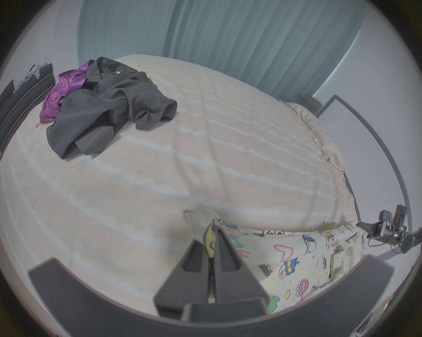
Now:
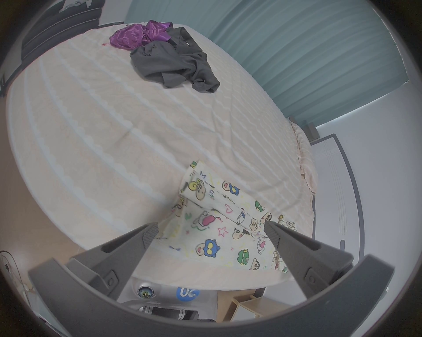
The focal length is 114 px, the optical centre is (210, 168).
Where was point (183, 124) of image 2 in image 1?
[129, 213]
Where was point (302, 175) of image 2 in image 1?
[328, 160]
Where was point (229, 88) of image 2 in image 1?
[198, 99]
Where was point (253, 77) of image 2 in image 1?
[226, 73]
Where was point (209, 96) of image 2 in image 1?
[166, 129]
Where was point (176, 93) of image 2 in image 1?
[109, 157]
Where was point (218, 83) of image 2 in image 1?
[173, 103]
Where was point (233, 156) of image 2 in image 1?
[238, 219]
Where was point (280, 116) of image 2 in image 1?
[274, 102]
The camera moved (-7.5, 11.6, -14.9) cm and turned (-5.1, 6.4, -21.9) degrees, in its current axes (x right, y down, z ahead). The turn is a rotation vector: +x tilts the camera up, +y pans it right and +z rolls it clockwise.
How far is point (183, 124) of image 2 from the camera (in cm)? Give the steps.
Match in image 1: (129, 213)
Lens distortion: too large to triangulate
Depth: about 27.3 cm
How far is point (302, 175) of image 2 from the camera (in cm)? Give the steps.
Match in image 1: (328, 160)
Lens distortion: too large to triangulate
Depth: about 76.0 cm
